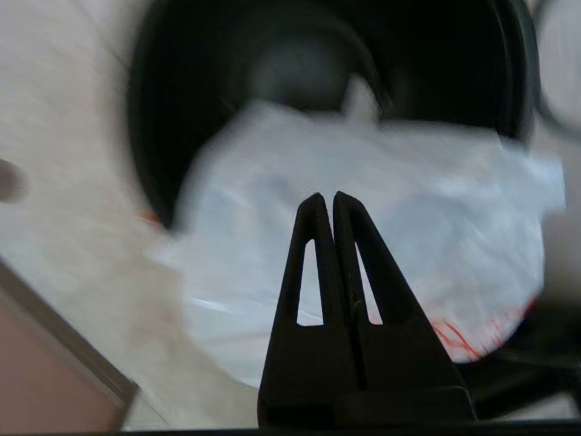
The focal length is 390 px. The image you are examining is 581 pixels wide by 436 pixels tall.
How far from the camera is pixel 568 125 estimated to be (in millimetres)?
518

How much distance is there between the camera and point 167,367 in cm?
62.5

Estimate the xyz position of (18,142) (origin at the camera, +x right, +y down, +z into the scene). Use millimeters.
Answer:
(-334, -92, 491)

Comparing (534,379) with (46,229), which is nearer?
(534,379)

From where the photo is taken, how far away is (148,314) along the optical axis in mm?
589

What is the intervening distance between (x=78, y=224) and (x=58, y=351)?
20.2 centimetres

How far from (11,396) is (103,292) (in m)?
0.161

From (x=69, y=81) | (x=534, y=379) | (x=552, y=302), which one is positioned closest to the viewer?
(x=534, y=379)

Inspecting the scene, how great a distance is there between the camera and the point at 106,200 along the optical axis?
0.523 metres

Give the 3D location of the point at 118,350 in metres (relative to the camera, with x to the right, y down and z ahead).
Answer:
(-0.267, 0.206, 0.615)

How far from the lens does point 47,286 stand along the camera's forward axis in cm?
56.8

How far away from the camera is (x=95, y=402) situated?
1.935 feet

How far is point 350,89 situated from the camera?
1.608ft

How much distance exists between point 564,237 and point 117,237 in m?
0.642

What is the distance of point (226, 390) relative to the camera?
0.644m

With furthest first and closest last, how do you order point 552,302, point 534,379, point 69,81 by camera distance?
point 552,302, point 69,81, point 534,379

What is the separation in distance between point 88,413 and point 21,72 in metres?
0.464

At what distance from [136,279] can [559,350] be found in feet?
1.708

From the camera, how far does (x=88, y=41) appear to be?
0.458 metres

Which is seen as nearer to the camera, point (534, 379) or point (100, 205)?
point (534, 379)

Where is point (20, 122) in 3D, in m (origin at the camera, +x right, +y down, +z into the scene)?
(-0.326, -0.116, 0.482)

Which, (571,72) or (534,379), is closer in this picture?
(534,379)

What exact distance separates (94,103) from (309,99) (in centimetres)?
26.0
